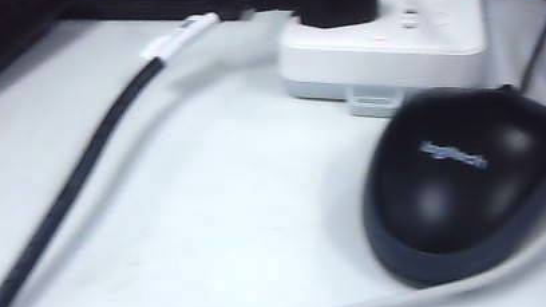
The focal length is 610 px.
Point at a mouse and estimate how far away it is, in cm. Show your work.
Position in the image: (466, 170)
Endpoints: (377, 143), (534, 222)
Span in pixels = √((534 - 377)² + (222 - 143)²) = 176 px
True span ≈ 5.9 cm
Depth = focal length × true span / span in pixels = 610 × 5.9 / 176 = 20.4 cm
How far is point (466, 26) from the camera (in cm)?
27.7
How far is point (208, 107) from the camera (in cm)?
27.9
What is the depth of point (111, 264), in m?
0.203
